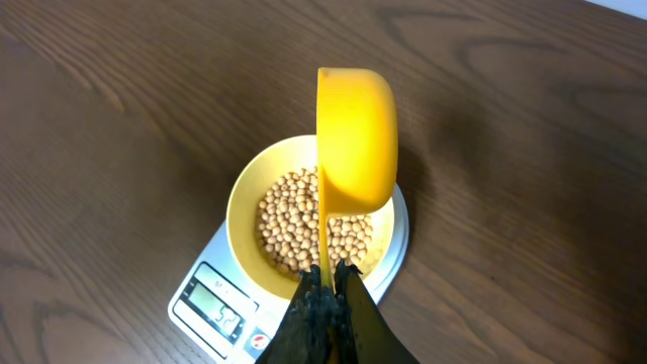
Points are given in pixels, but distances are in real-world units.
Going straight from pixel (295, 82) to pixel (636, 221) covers 333 millimeters.
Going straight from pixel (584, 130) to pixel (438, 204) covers 150 millimeters.
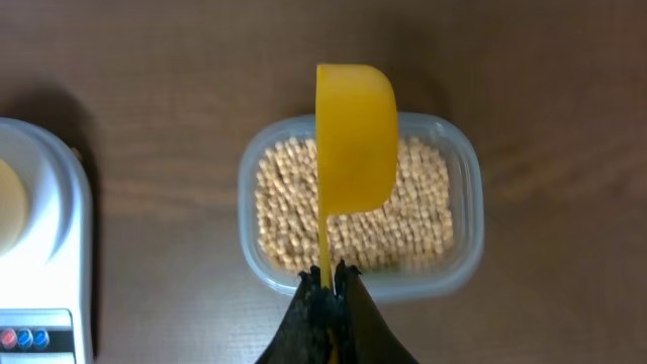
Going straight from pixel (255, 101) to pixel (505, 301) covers 278 millimeters.
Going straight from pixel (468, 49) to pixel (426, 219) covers 164 millimeters.
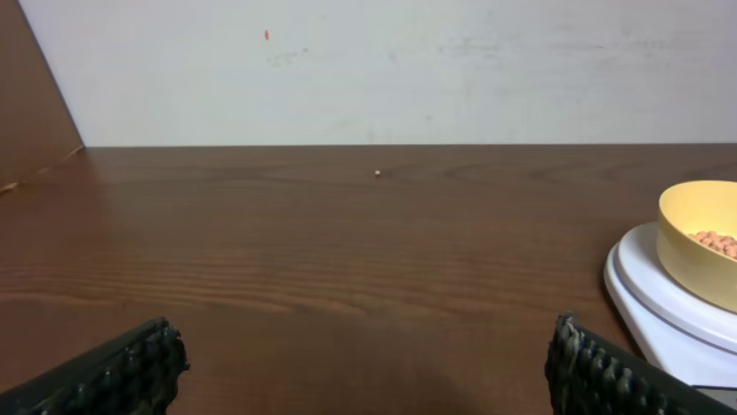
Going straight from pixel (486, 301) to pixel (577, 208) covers 195 millimeters.
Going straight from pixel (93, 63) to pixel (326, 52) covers 358 millimeters.
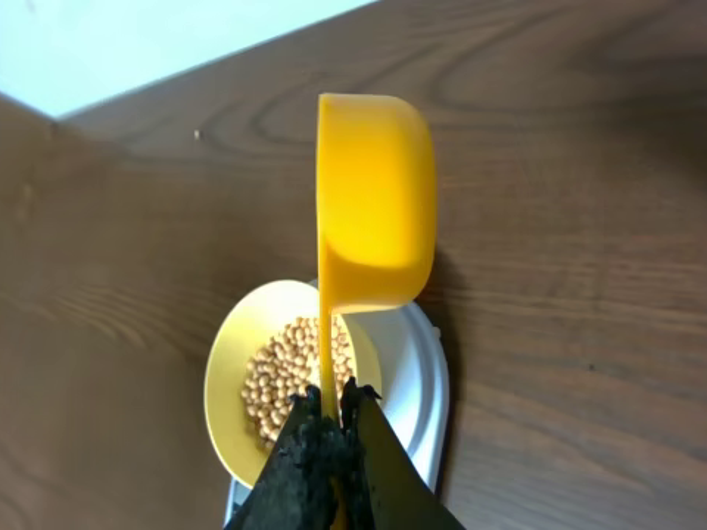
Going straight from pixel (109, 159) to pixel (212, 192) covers 276 millimeters.
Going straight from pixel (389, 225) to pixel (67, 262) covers 701 millimeters.
